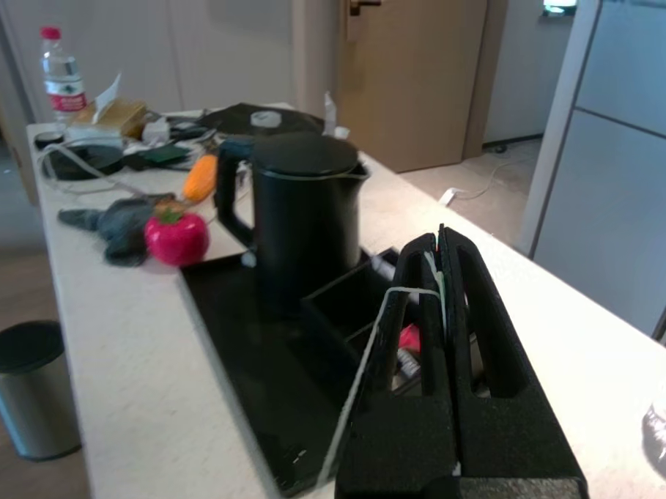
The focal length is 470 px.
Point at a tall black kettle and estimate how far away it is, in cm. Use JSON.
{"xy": [308, 171], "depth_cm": 48.9}
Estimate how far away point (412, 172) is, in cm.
310.8
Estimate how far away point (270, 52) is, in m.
2.161
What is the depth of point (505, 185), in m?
2.946
